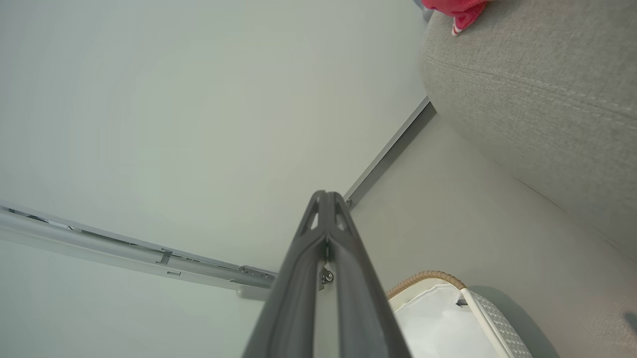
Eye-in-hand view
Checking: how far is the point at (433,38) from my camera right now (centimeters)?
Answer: ~30.2 cm
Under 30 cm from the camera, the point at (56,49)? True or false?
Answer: false
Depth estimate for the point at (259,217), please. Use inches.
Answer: ~31.3 in
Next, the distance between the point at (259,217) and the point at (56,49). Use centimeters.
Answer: ~61.2 cm
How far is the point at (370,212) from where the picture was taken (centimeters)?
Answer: ~79.1 cm
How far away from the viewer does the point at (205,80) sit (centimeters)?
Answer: ~55.1 cm
